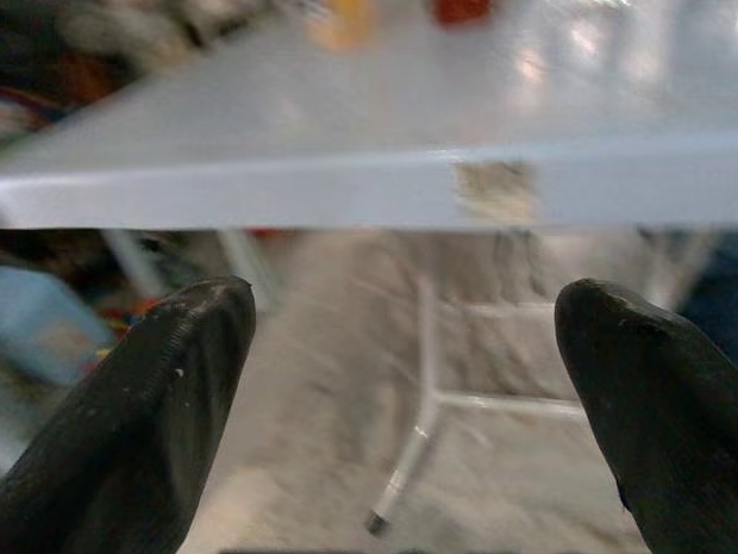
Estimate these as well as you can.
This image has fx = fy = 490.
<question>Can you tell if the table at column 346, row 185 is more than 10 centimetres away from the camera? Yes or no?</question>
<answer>Yes</answer>
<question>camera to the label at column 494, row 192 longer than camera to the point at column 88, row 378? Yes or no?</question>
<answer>Yes</answer>
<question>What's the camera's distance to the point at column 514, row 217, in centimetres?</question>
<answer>Estimated at 19.4 centimetres.</answer>
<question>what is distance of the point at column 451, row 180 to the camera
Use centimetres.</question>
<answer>About 19.5 centimetres.</answer>
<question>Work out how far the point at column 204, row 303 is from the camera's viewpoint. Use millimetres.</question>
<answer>79 millimetres from the camera.</answer>
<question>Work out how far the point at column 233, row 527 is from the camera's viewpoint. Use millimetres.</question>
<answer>About 923 millimetres.</answer>
